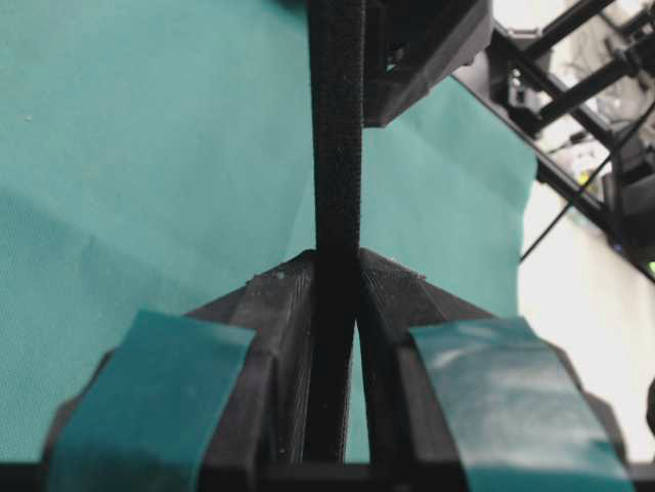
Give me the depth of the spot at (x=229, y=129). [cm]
45 centimeters, roughly.

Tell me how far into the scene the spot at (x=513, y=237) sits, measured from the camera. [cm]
About 63 centimeters from the camera.

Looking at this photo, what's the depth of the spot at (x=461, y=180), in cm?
It's about 61 centimeters away.

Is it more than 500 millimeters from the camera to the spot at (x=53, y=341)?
No.

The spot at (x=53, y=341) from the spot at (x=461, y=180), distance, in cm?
It comes to 41 centimeters.

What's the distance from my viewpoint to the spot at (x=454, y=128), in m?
0.65 meters.

